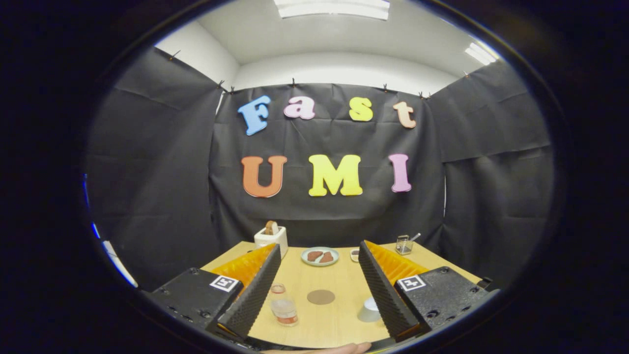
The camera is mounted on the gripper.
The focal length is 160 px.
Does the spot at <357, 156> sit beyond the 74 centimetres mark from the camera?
Yes
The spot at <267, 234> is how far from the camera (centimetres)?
75.6 centimetres
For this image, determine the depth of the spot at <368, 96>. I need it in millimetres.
1091 millimetres
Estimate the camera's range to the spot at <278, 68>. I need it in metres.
1.178 metres
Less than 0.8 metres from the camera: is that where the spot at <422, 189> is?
No
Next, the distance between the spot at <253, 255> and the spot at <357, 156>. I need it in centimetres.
101.1 centimetres
